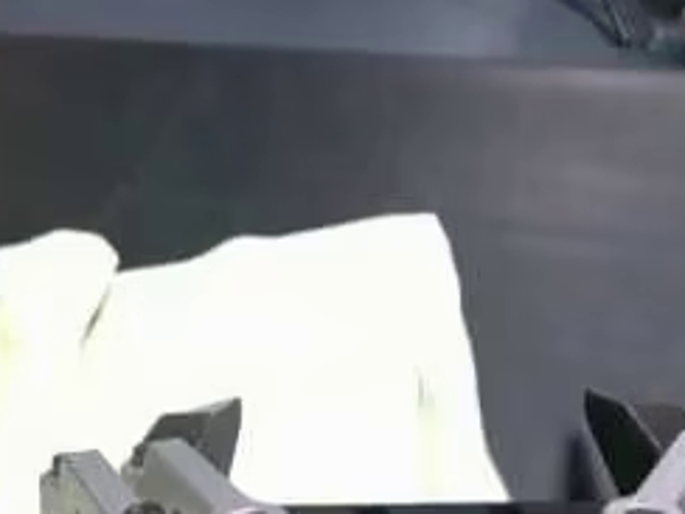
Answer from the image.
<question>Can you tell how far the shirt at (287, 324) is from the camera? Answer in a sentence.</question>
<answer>From where the picture was taken, the shirt at (287, 324) is about 264 millimetres away.</answer>
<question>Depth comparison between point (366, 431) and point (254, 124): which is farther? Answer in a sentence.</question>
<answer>Between point (254, 124) and point (366, 431), the one that lies farther from the camera is point (254, 124).</answer>
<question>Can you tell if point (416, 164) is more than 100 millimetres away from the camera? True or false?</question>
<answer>true</answer>
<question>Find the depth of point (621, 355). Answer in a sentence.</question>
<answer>From the look of it, point (621, 355) is 244 millimetres from the camera.</answer>
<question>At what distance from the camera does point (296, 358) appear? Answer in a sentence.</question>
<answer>Along the camera's viewing axis, point (296, 358) is 257 millimetres out.</answer>
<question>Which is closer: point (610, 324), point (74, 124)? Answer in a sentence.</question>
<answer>Between point (610, 324) and point (74, 124), the one closer to the camera is point (610, 324).</answer>
